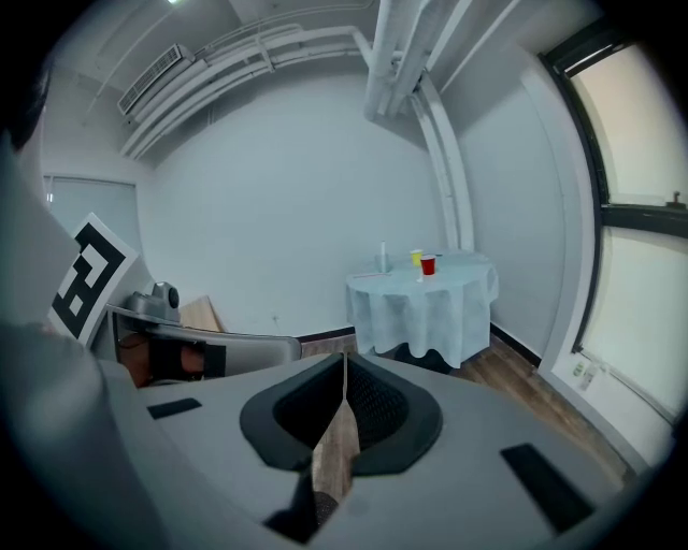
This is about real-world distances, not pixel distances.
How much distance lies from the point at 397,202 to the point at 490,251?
82.9 centimetres

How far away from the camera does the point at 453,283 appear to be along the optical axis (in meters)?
0.52

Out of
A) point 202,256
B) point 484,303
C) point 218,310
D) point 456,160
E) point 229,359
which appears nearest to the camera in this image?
point 229,359

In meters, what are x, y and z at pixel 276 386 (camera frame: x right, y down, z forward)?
(-0.031, 0.052, 0.063)

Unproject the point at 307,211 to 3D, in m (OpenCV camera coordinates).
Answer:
(-0.319, -0.543, 1.330)

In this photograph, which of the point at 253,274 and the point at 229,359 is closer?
the point at 229,359

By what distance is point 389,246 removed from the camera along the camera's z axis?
138.5 centimetres

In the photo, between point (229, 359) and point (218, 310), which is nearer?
point (229, 359)

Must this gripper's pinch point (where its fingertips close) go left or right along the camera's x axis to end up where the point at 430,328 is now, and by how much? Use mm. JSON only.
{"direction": "right", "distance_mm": 328}

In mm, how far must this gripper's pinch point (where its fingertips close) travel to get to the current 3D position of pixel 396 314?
549

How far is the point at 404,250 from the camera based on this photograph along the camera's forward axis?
4.552 ft

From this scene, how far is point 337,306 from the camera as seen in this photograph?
4.935 feet

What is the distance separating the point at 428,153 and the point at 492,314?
4.839 feet

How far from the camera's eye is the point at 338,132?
3.843 feet

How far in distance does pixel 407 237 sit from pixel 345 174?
0.77 metres

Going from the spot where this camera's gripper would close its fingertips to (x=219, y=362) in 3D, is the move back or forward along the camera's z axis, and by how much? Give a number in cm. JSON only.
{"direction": "back", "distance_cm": 3.7}

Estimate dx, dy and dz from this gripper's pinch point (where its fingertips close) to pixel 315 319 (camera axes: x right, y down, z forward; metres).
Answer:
(-0.280, 0.390, 1.430)

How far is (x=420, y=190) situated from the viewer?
1.28 metres

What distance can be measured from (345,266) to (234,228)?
1.12m

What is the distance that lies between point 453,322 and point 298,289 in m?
1.27

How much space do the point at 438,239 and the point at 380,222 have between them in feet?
1.85

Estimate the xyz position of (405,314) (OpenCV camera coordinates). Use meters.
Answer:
(0.225, 0.149, 0.572)

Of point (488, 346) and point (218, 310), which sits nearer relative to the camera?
point (488, 346)

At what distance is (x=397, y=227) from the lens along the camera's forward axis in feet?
4.43

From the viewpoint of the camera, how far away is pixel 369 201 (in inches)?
51.62

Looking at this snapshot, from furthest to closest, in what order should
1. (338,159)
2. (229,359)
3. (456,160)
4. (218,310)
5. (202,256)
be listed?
(218,310)
(202,256)
(338,159)
(456,160)
(229,359)

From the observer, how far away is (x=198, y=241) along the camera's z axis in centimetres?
136.8
